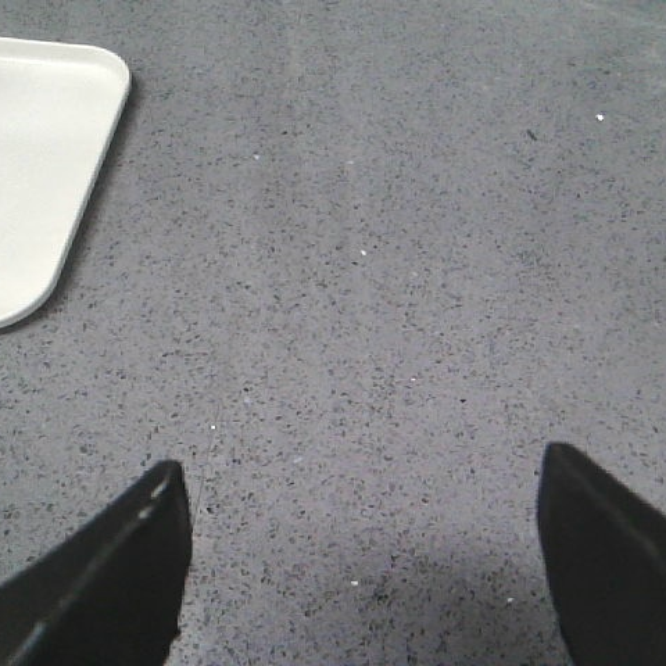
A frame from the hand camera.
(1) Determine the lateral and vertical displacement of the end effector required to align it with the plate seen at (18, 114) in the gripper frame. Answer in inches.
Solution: The alignment correction needed for the plate seen at (18, 114) in gripper coordinates is 8.5in left and 1.5in up.
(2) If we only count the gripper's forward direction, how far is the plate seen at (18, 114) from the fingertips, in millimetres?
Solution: 345mm from the fingertips.
